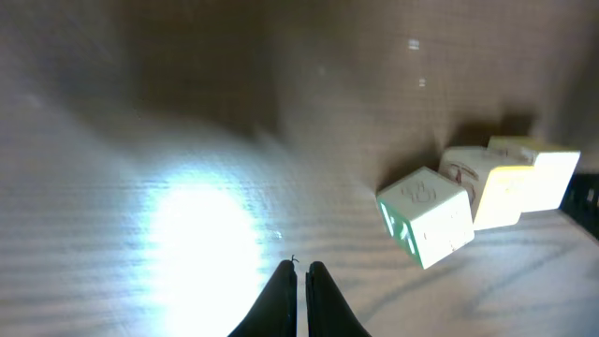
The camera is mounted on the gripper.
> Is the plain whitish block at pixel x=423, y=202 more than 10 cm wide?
No
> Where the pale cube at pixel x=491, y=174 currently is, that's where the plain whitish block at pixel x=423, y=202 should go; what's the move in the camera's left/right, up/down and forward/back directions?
Right 2.9 cm, up 1.3 cm, back 0.3 cm
